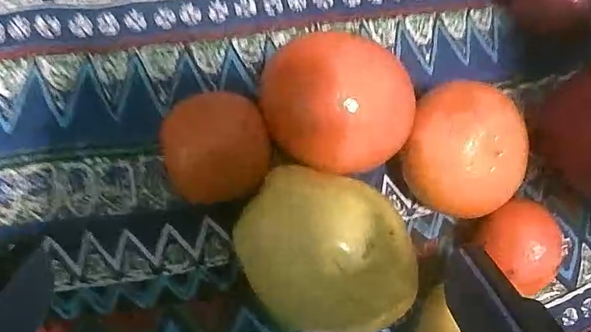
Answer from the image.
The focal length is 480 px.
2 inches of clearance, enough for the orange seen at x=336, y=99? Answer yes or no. No.
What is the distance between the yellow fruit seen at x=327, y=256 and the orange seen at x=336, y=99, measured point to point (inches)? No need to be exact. The actual distance between the yellow fruit seen at x=327, y=256 and the orange seen at x=336, y=99 is close to 2 inches.
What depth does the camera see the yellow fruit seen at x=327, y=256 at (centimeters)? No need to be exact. The distance between the lens and the yellow fruit seen at x=327, y=256 is 16 centimeters.
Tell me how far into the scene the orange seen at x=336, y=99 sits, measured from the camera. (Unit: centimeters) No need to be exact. Seen from the camera, the orange seen at x=336, y=99 lies at a depth of 18 centimeters.
